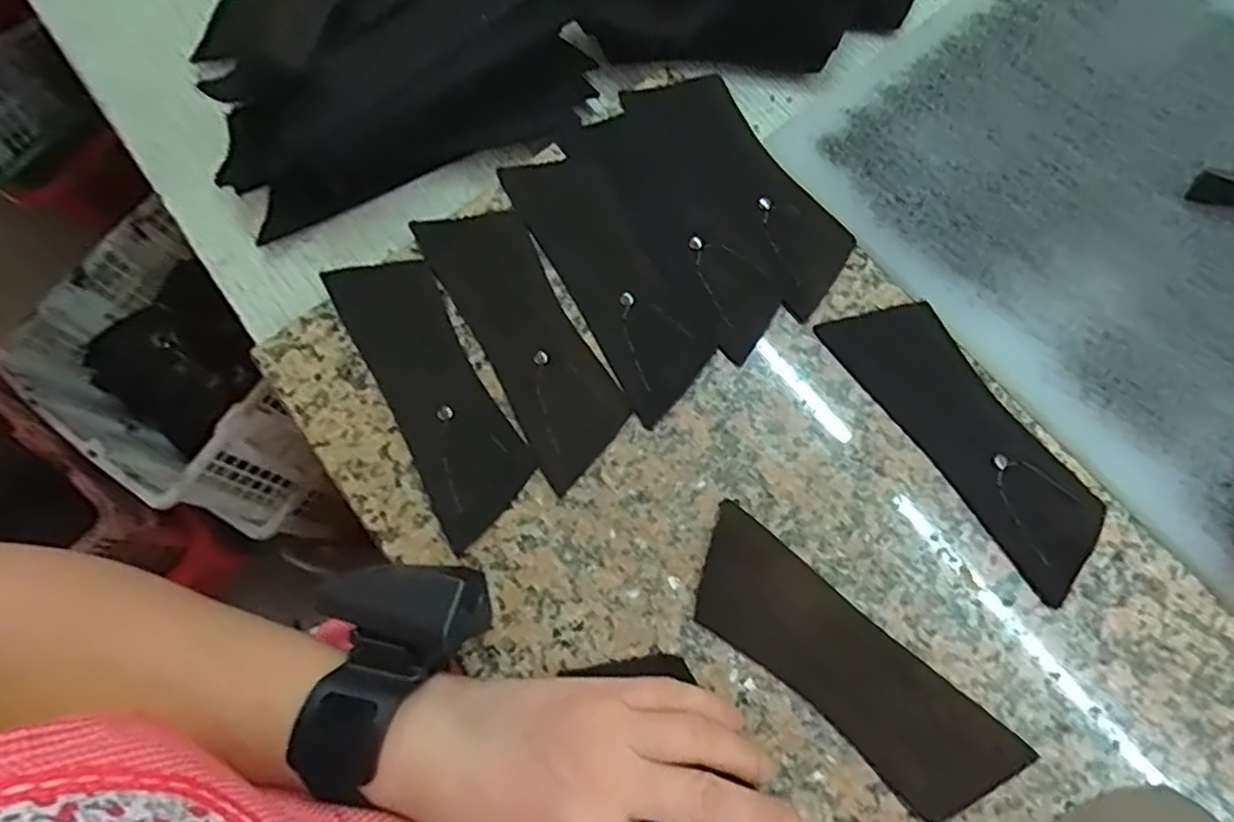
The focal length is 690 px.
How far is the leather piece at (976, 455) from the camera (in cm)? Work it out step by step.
Endpoints: (829, 321), (1066, 598)
Physical span: about 18.5 cm
Span in pixels = sqrt((1066 - 829)^2 + (598 - 321)^2) = 365 px
Depth = focal length * physical span / span in pixels = 690 * 18.5 / 365 = 35.0 cm
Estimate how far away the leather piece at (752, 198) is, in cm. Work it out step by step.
Endpoints: (630, 91), (812, 312)
Physical span: about 16.1 cm
Span in pixels = sqrt((812 - 630)^2 + (312 - 91)^2) = 286 px
Depth = focal length * physical span / span in pixels = 690 * 16.1 / 286 = 38.8 cm
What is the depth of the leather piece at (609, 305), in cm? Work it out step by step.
Endpoints: (504, 167), (655, 424)
Physical span: about 16.2 cm
Span in pixels = sqrt((655 - 504)^2 + (424 - 167)^2) = 298 px
Depth = focal length * physical span / span in pixels = 690 * 16.2 / 298 = 37.5 cm
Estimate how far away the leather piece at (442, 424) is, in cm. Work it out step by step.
Endpoints: (347, 268), (476, 540)
Physical span: about 15.6 cm
Span in pixels = sqrt((476 - 347)^2 + (540 - 268)^2) = 301 px
Depth = focal length * physical span / span in pixels = 690 * 15.6 / 301 = 35.8 cm
